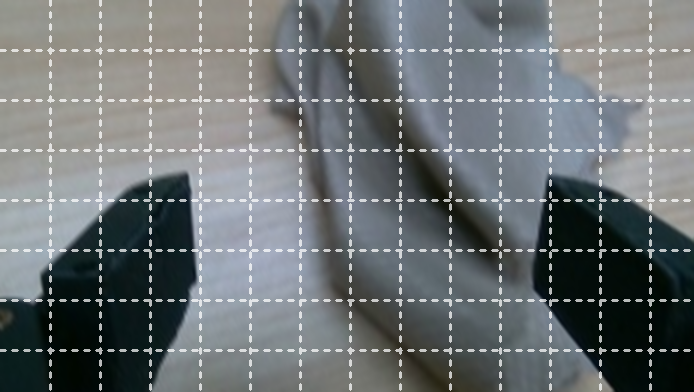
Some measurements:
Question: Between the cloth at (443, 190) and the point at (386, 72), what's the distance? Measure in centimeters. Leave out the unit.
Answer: 3.4

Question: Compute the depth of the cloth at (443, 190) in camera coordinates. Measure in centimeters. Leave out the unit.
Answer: 13.7

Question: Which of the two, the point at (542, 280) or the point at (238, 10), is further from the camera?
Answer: point at (238, 10)

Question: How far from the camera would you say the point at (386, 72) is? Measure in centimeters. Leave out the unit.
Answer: 13.1

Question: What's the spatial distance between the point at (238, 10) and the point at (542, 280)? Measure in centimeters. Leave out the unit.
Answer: 14.0

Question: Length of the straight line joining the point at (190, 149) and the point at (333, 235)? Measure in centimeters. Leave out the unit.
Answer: 5.1

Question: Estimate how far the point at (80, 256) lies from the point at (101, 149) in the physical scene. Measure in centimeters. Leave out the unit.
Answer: 8.8

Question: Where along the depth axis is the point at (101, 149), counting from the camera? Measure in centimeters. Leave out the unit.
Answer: 14.5

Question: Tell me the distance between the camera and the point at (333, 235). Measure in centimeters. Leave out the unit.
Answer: 13.5

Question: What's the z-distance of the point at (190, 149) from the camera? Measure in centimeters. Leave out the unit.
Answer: 15.0

